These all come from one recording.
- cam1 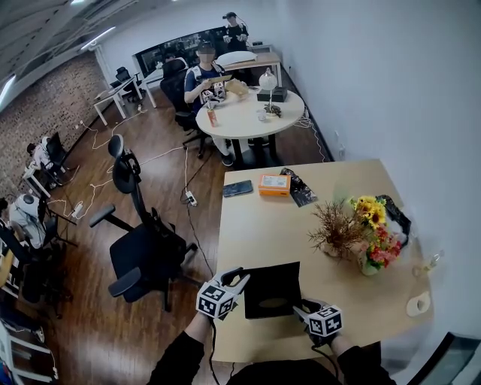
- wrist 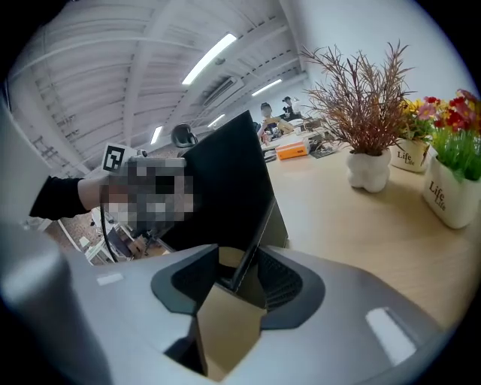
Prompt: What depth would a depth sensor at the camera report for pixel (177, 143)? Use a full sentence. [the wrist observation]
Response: Measured from the camera, pixel (177, 143) is 693 mm away.

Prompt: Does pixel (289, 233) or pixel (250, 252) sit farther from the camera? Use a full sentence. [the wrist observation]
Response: Of pixel (289, 233) and pixel (250, 252), the one with the larger depth is pixel (289, 233).

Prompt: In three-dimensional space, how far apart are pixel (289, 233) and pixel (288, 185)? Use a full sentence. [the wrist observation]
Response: The straight-line distance between pixel (289, 233) and pixel (288, 185) is 189 mm.

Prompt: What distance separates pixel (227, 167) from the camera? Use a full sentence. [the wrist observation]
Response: Pixel (227, 167) has a depth from the camera of 171 mm.

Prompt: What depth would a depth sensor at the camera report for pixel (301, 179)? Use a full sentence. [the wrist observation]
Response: The distance between the lens and pixel (301, 179) is 338 mm.

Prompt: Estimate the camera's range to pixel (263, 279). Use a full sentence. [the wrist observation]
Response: Pixel (263, 279) lies at roughly 83 mm from the camera.

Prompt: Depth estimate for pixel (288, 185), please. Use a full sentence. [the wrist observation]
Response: Measured from the camera, pixel (288, 185) is 346 mm away.

